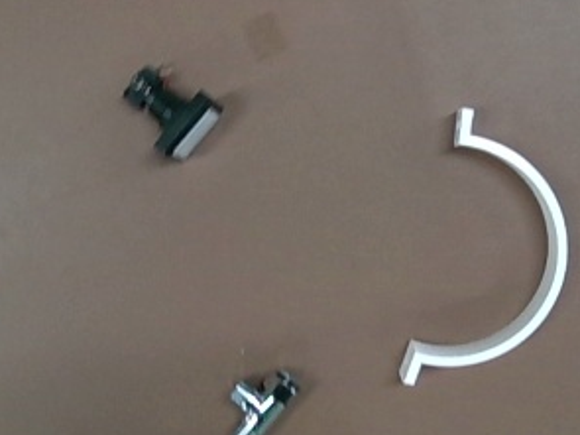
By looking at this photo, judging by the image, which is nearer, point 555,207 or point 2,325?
point 555,207

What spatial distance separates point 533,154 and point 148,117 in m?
0.274

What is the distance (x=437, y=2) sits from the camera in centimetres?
52.6

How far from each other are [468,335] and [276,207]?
16.4cm

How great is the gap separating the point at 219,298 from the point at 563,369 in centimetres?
25.0

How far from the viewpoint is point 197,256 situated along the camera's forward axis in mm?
547

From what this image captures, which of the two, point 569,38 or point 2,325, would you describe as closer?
point 569,38

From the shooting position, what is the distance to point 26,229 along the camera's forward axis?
552mm

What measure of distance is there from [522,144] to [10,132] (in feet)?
1.192

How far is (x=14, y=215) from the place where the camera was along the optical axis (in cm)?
55.2

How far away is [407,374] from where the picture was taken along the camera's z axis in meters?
0.530

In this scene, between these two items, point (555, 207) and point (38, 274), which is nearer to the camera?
point (555, 207)

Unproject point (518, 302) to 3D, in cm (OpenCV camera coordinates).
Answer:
(16.2, 6.0, 53.8)

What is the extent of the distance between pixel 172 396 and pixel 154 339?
4.3cm

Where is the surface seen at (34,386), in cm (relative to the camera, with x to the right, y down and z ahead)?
(-18.4, 12.1, 56.0)

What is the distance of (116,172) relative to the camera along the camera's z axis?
0.546 metres

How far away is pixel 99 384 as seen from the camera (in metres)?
0.558

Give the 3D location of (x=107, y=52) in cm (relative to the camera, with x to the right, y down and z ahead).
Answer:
(-12.9, -11.7, 54.0)

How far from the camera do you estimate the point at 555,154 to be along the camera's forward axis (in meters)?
0.529

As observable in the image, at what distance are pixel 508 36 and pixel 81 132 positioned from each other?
309mm

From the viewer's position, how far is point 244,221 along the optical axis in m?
0.544
